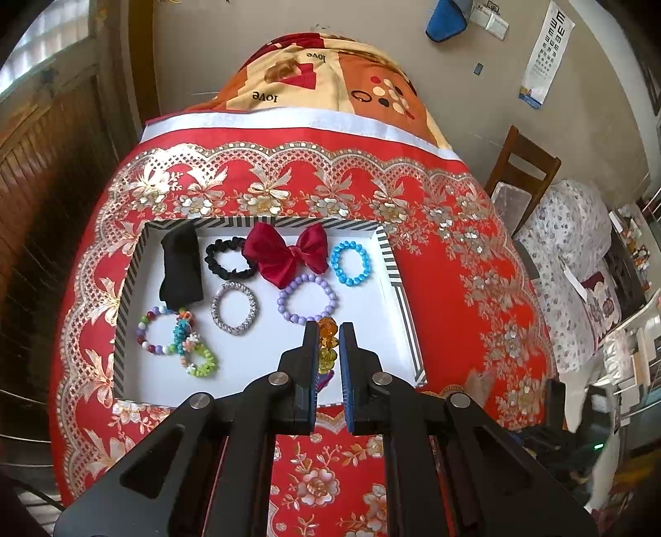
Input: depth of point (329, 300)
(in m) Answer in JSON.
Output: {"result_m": 0.310}
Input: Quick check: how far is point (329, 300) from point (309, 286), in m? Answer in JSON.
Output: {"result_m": 0.030}
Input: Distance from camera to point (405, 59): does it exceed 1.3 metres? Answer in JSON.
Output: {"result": false}
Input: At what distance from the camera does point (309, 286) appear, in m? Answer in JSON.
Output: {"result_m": 0.314}
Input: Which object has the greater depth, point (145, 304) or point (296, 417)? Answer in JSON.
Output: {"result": "point (145, 304)"}
